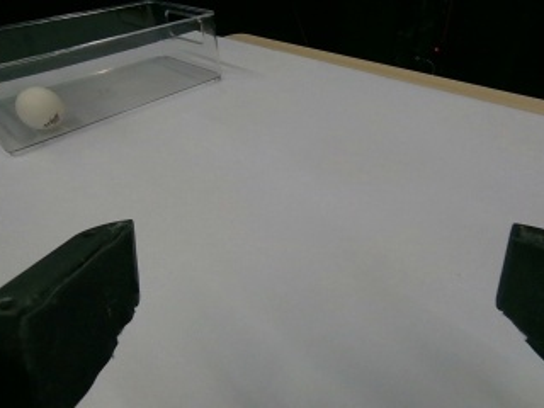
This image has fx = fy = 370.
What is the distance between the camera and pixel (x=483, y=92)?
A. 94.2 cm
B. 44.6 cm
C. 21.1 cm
B
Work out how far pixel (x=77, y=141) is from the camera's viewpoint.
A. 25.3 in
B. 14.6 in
B
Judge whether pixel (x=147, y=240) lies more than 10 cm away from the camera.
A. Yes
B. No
A
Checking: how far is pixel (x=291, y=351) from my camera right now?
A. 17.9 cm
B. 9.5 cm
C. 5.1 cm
A
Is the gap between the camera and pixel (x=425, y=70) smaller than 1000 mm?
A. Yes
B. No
B
